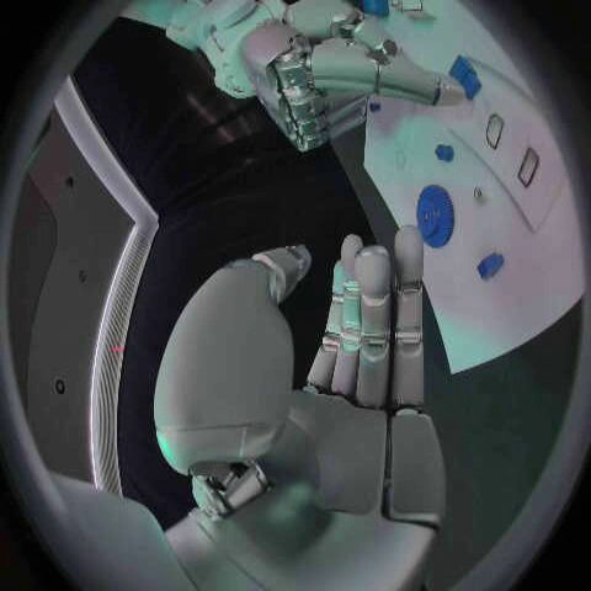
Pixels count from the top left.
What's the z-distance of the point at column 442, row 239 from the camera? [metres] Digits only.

0.143

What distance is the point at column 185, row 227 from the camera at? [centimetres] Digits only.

107.5

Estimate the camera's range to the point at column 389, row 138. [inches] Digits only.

7.9

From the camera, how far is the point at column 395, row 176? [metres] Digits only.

0.218

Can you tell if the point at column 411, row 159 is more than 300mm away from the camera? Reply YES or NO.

NO.

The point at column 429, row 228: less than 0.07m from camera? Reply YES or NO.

NO.

